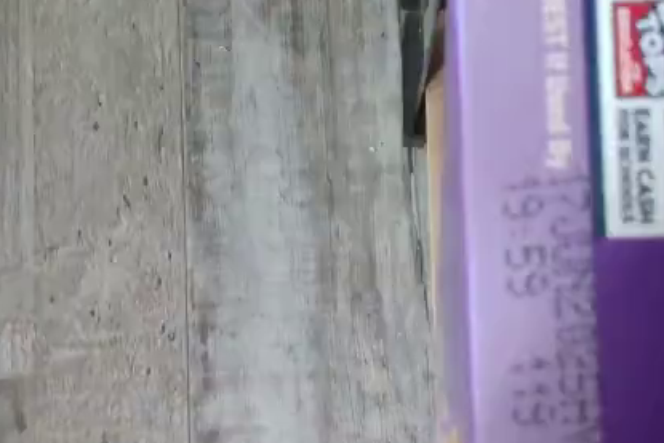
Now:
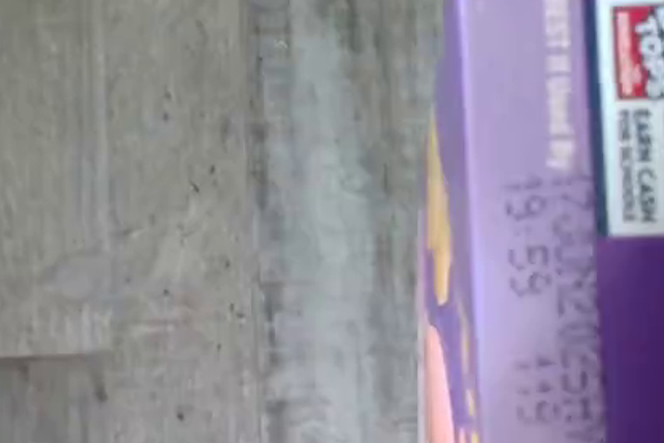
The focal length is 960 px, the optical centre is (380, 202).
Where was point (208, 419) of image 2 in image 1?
out of view
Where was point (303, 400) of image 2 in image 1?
[237, 429]
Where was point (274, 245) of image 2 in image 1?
[209, 262]
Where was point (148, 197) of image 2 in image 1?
[75, 211]
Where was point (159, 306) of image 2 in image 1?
[85, 327]
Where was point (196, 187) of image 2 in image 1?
[127, 201]
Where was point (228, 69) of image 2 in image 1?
[163, 75]
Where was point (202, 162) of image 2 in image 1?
[134, 173]
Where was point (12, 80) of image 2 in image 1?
out of view
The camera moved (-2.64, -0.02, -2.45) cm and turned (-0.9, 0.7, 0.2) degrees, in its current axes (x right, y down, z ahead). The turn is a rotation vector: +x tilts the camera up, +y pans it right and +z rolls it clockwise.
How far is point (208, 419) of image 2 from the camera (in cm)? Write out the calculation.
Same point in image 1: out of view, so can't triangulate
Depth ≈ 38.1 cm
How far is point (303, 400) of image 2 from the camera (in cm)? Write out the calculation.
Same point in image 1: (237, 429)
Lens distortion: small
Without the rotation = (237, 429) rotated by (0.9, -0.7, -0.2) degrees = (226, 414)
Disparity in x = 226 - 303 = -77 px
Pixels from centre = 226 - 380 = -154 px
Depth = (focal length × move right - pixels from centre × move ahead) / disparity = (960 × (-2.64) - (-154) × (-2.45)) / (-77) = (-2534.4 - 377.3) / (-77) = -2911.7 / (-77) = 37.8 cm
